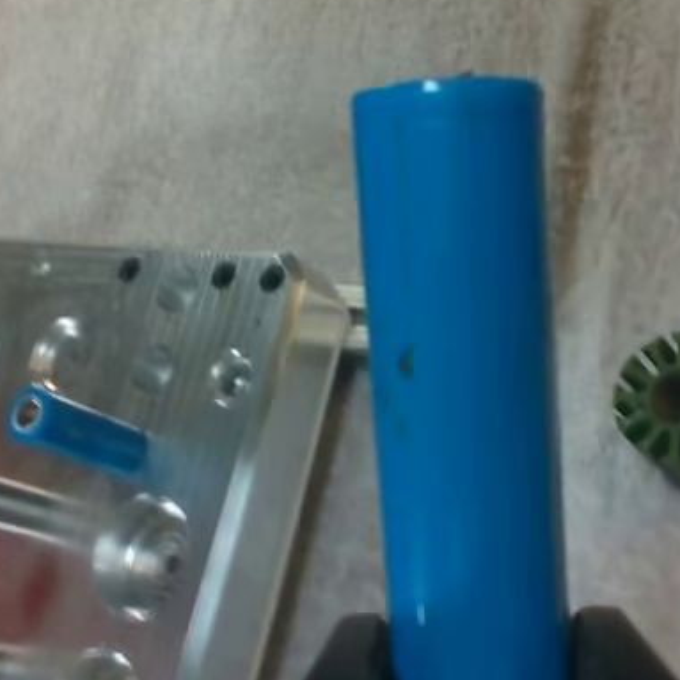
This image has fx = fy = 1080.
Hey, how wide's the blue cylinder at (45,421), in cm? Answer: 1.6
longest dimension the blue cylinder at (45,421)
(in cm) Answer: 4.6
